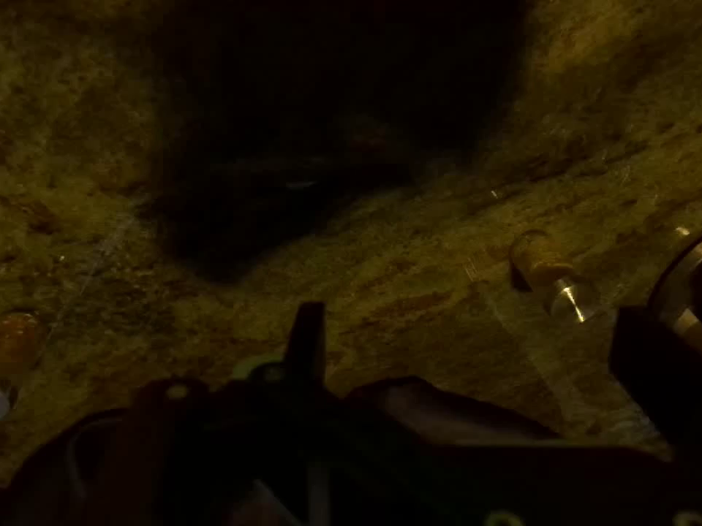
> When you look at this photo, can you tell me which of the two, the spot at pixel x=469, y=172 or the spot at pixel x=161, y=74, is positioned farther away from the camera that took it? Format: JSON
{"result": "spot at pixel x=469, y=172"}
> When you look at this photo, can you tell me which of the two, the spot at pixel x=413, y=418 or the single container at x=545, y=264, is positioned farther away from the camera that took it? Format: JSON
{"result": "spot at pixel x=413, y=418"}
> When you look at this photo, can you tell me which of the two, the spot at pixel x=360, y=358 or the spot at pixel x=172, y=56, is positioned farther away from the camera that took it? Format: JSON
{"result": "spot at pixel x=360, y=358"}
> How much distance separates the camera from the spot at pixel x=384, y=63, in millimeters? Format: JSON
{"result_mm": 407}
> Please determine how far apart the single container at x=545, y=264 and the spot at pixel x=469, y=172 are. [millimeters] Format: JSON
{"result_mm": 106}
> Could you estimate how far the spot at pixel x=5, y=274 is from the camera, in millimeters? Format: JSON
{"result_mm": 465}
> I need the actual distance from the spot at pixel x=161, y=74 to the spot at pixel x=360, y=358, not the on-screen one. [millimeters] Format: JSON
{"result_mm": 331}
